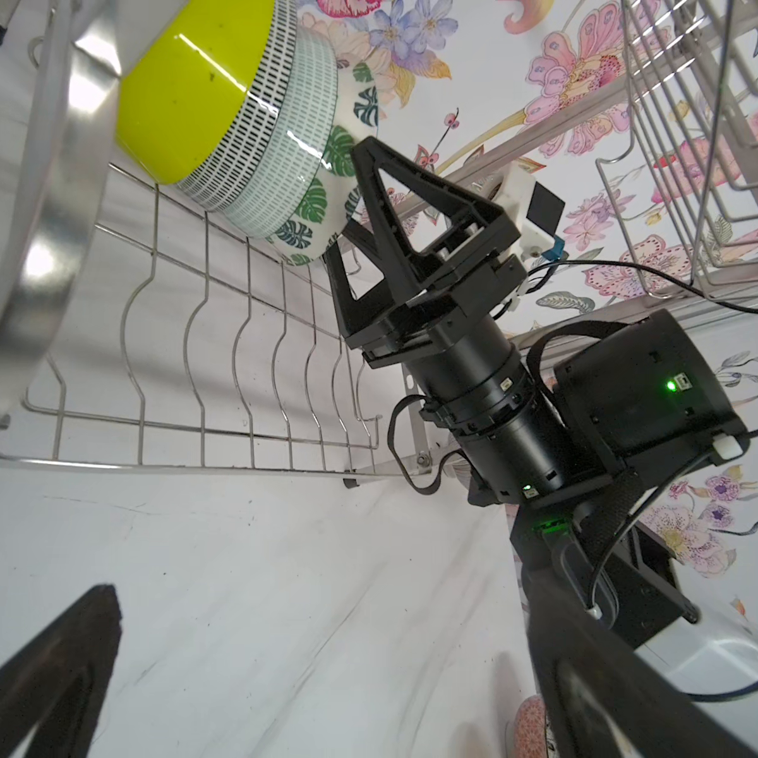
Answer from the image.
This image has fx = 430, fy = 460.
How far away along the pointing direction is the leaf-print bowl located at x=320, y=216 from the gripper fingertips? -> 7.7 inches
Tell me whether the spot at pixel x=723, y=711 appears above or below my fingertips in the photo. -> below
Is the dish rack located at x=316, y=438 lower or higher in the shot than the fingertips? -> higher
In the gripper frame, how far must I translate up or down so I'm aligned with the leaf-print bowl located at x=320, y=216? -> up 2.0 inches
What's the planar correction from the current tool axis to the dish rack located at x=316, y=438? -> left 0.2 inches, then down 5.2 inches
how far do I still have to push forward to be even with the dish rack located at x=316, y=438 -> 9.8 inches
